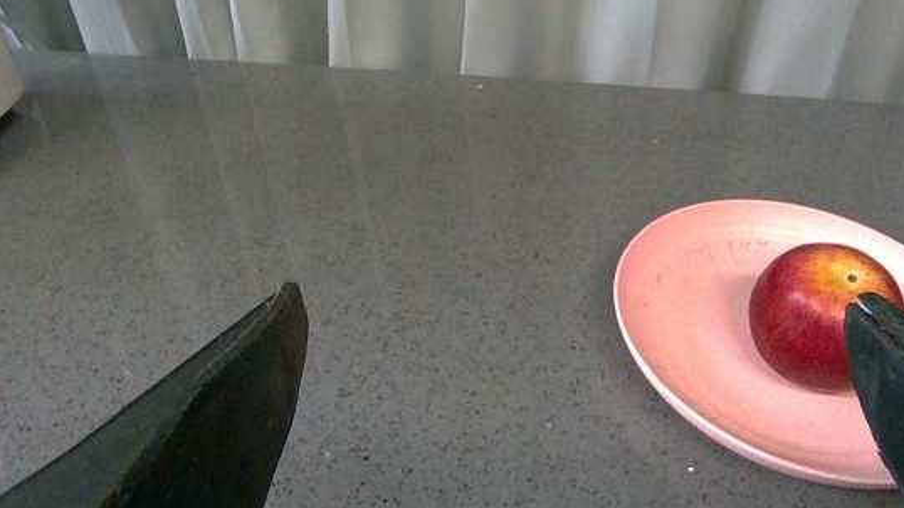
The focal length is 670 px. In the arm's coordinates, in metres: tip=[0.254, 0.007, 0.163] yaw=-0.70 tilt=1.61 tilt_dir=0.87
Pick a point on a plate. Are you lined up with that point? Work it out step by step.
Plate: at (694, 315)
Where the gripper would land if it went straight down: below the image
Offset right in the image ~ 0.118 m
Offset up in the image ~ 0.259 m
Image right, in the arm's axes = (cos(yaw), sin(yaw)) = (cos(-0.70), sin(-0.70)) = (0.765, -0.644)
Image up, in the arm's axes = (-sin(yaw), cos(yaw)) = (0.644, 0.765)
Move = offset right * image right + offset up * image up = 0.118 * (0.765, -0.644) + 0.259 * (0.644, 0.765) = (0.257, 0.122) m
Goal = tip + move = (0.254, 0.007) + (0.257, 0.122) = (0.511, 0.129) m
Length of the move = sqrt(0.257**2 + 0.122**2) = 0.284 m
Lined up (within 0.02 m)? 0.284 >= 0.02, so no
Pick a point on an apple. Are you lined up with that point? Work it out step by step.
Apple: at (812, 310)
Where the gripper would land if it went straight down: below the image
Offset right in the image ~ 0.158 m
Offset up in the image ~ 0.199 m
Image right, in the arm's axes = (cos(yaw), sin(yaw)) = (cos(-0.70), sin(-0.70)) = (0.765, -0.644)
Image up, in the arm's axes = (-sin(yaw), cos(yaw)) = (0.644, 0.765)
Move = offset right * image right + offset up * image up = 0.158 * (0.765, -0.644) + 0.199 * (0.644, 0.765) = (0.249, 0.050) m
Goal = tip + move = (0.254, 0.007) + (0.249, 0.050) = (0.503, 0.057) m
Length of the move = sqrt(0.249**2 + 0.050**2) = 0.254 m
Lined up (within 0.02 m)? 0.254 >= 0.02, so no
